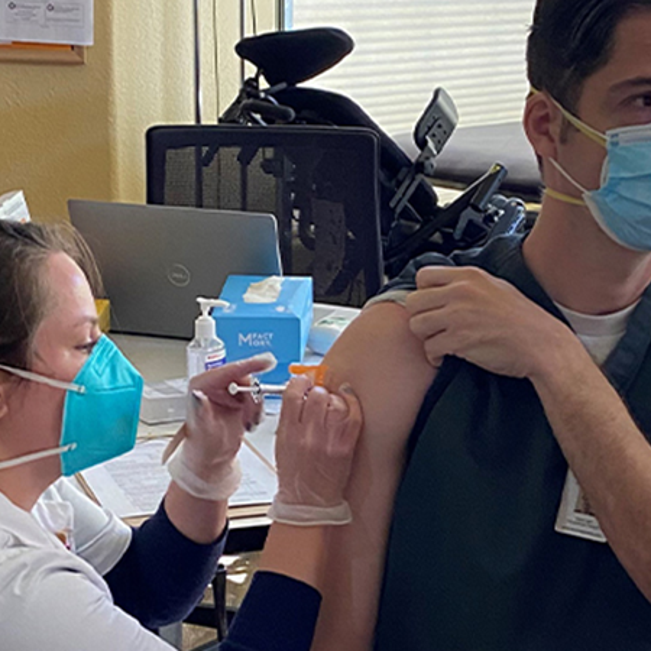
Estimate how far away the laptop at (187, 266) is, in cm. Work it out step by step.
Endpoints: (71, 224), (279, 238)
Real size ≈ 36.5 cm
Size in pixels = sqrt((279 - 71)^2 + (238 - 224)^2) = 208 px
Focal length ≈ 1200 px
Distance from the camera = focal length * real size / size in pixels = 1200 * 36.5 / 208 = 210.6 cm
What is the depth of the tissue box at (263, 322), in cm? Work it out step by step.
Endpoints: (264, 276), (264, 383)
Real size ≈ 16.8 cm
Size in pixels = 383 - 276 = 107 px
Distance from the camera = focal length * real size / size in pixels = 1200 * 16.8 / 107 = 188.4 cm
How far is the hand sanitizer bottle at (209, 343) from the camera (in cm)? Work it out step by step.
Endpoints: (201, 296), (197, 375)
Real size ≈ 11.9 cm
Size in pixels = sqrt((201 - 197)^2 + (375 - 296)^2) = 79 px
Distance from the camera = focal length * real size / size in pixels = 1200 * 11.9 / 79 = 180.8 cm
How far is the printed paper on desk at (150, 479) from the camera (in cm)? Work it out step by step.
Endpoints: (78, 476), (273, 471)
Real size ≈ 26.8 cm
Size in pixels = sqrt((273 - 78)^2 + (476 - 471)^2) = 195 px
Distance from the camera = focal length * real size / size in pixels = 1200 * 26.8 / 195 = 164.9 cm
